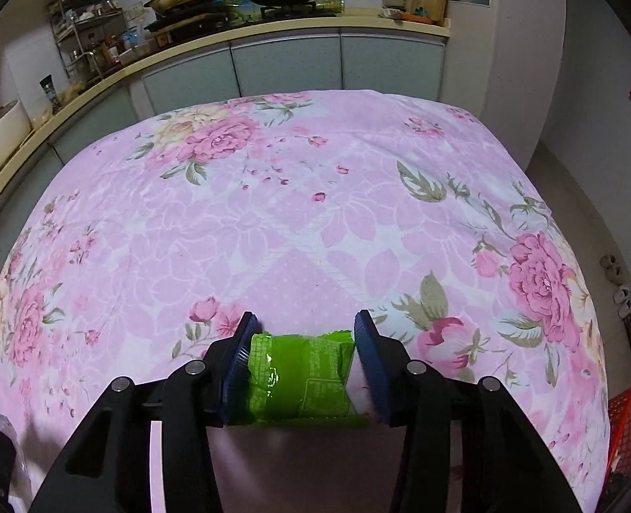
Estimate the true distance between the point at column 105, row 168 and the point at column 310, row 377. Answer in millimeters. ~325mm
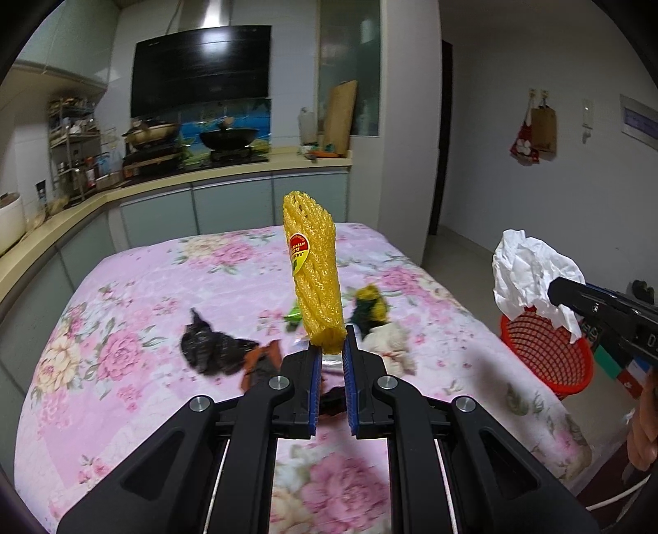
Estimate the true distance between the point at column 477, row 187 and the point at column 207, row 158. Answer in millimeters. ~2135mm
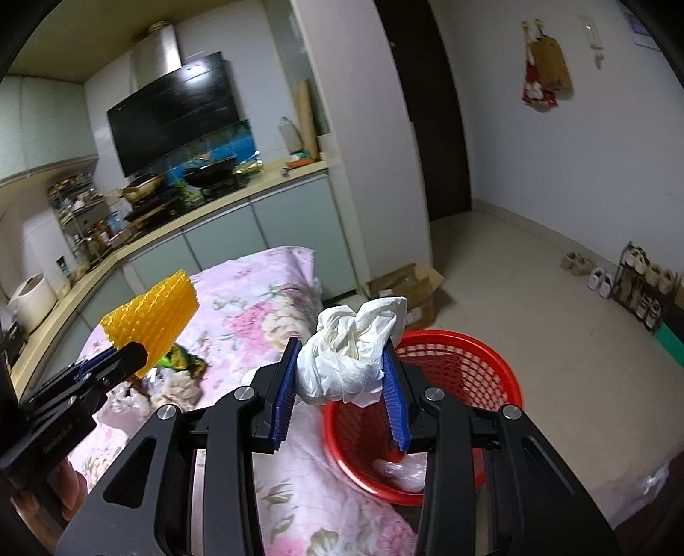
Estimate the true distance between the point at column 451, row 189 and the point at column 272, row 396. Answer in millimeters. ~2360mm
